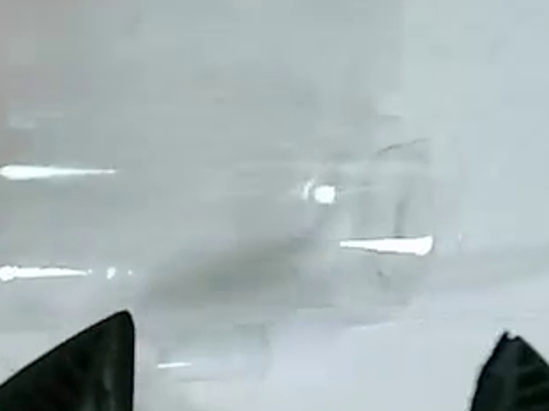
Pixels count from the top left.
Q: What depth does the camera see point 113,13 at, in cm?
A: 16.9 cm
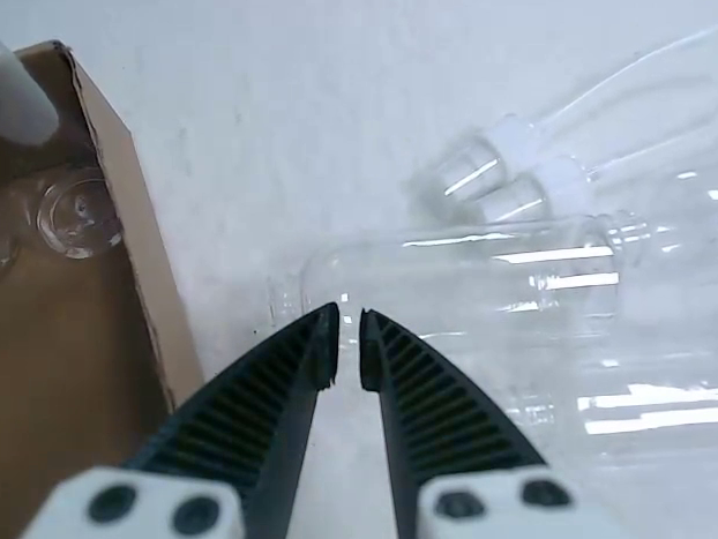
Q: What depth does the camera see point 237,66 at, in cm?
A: 24.3 cm
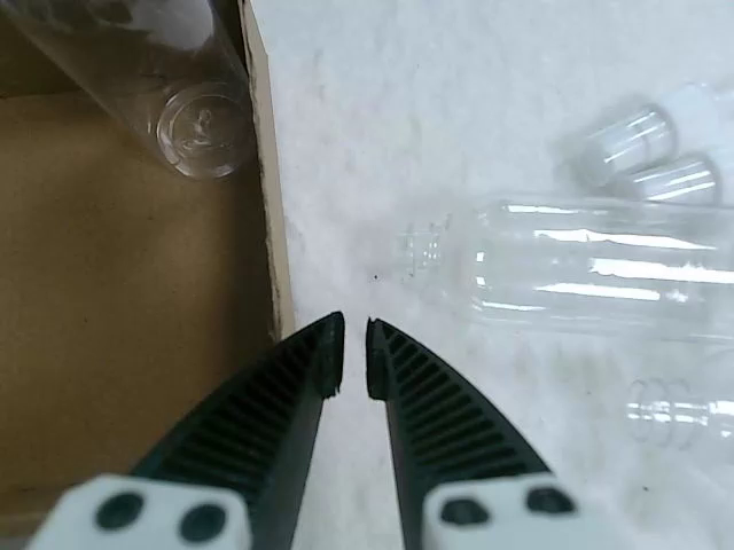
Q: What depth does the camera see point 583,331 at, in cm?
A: 17.9 cm
